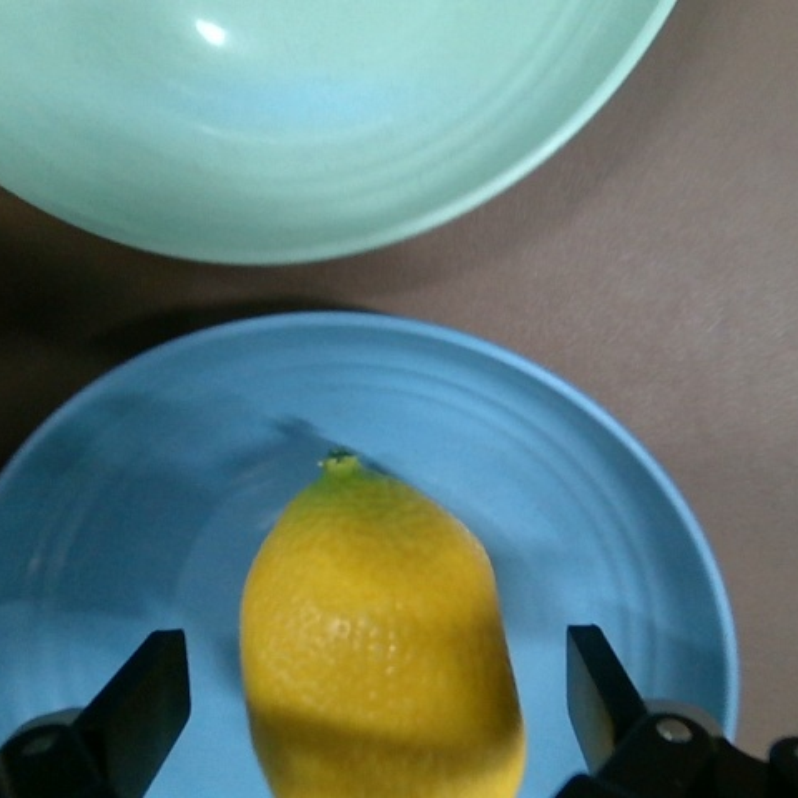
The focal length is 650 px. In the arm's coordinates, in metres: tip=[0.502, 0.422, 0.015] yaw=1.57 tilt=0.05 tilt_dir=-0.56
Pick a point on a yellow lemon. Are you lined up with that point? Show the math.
Yellow lemon: pixel (381, 640)
Spot straight below the gripper: (379, 635)
Gap right in the picture ≈ 0.004 m
Gap up in the picture ≈ 0.020 m
Picture right, in the arm's axes = (cos(yaw), sin(yaw)) = (cos(1.57), sin(1.57)) = (0.001, 1.000)
Picture up, in the arm's axes = (-sin(yaw), cos(yaw)) = (-1.000, 0.001)
Move = gap right * picture right + gap up * picture up = 0.004 * (0.001, 1.000) + 0.020 * (-1.000, 0.001) = (-0.020, 0.004) m
Goal = tip + move = (0.502, 0.422) + (-0.020, 0.004) = (0.482, 0.426) m
Length of the move = sqrt((-0.020)^2 + 0.004^2) = 0.02040 m
Lined up (within 0.02 m)? 0.02040 >= 0.02, so no
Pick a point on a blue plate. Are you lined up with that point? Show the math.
Blue plate: pixel (102, 531)
Spot straight below the gripper: (379, 635)
Gap right in the picture ≈ -0.069 m
Gap up in the picture ≈ 0.028 m
Picture right, in the arm's axes = (cos(yaw), sin(yaw)) = (cos(1.57), sin(1.57)) = (0.001, 1.000)
Picture up, in the arm's axes = (-sin(yaw), cos(yaw)) = (-1.000, 0.001)
Move = gap right * picture right + gap up * picture up = -0.069 * (0.001, 1.000) + 0.028 * (-1.000, 0.001) = (-0.028, -0.069) m
Goal = tip + move = (0.502, 0.422) + (-0.028, -0.069) = (0.474, 0.353) m
Length of the move = sqrt((-0.028)^2 + (-0.069)^2) = 0.074 m
Lined up (within 0.02 m)? 0.074 >= 0.02, so no
